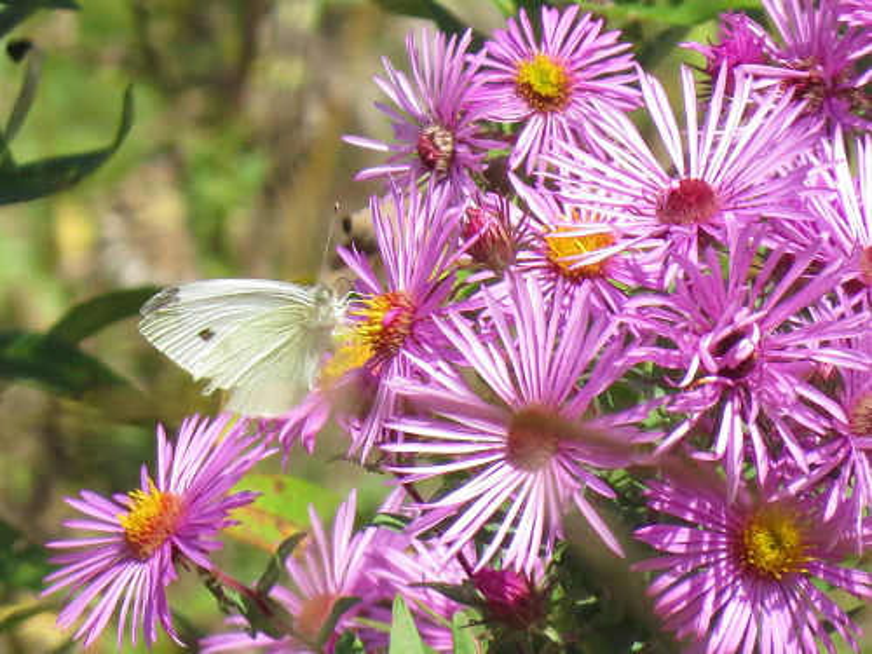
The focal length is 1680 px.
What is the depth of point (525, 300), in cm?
19.5
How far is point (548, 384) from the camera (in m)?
0.196
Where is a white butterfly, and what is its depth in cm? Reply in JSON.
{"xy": [246, 337], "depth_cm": 26.2}
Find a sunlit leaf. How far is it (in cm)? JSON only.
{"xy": [279, 508], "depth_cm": 28.8}
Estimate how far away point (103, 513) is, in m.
0.231
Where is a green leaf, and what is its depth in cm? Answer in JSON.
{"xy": [100, 313], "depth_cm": 30.5}
